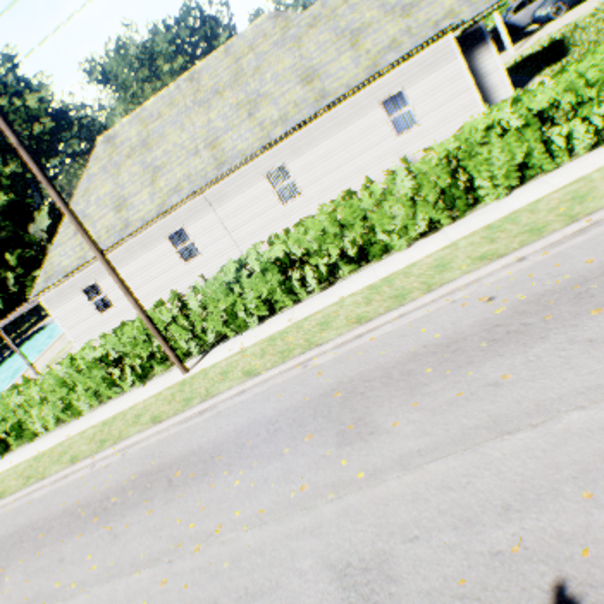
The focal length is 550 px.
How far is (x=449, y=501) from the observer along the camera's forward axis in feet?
20.5

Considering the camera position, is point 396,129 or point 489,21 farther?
point 489,21

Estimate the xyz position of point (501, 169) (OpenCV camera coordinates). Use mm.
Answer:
(4287, -2871, 12913)

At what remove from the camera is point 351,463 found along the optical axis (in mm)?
7699

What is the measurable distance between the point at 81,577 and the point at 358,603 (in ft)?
17.7

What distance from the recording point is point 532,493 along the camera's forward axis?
19.2 ft

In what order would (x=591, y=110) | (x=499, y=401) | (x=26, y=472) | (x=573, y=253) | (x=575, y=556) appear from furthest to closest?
(x=26, y=472)
(x=591, y=110)
(x=573, y=253)
(x=499, y=401)
(x=575, y=556)

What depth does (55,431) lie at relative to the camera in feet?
53.3

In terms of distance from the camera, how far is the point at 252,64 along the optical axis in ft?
78.8

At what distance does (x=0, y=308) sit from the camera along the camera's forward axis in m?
49.2

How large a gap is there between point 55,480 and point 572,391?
458 inches

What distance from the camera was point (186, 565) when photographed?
24.7 ft

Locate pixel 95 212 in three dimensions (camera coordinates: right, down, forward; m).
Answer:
(-9.66, -4.14, 24.86)

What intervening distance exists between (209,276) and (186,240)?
1.86m

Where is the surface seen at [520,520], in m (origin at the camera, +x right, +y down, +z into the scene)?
(2.12, 2.17, 5.62)

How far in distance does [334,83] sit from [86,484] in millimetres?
16738

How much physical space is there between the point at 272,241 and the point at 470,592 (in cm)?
1086

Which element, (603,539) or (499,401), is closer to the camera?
(603,539)

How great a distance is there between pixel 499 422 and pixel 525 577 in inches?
86.4

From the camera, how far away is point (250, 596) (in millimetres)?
6430

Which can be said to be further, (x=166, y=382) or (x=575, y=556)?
(x=166, y=382)

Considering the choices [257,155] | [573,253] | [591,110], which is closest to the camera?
[573,253]

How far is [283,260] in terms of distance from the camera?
13963 mm
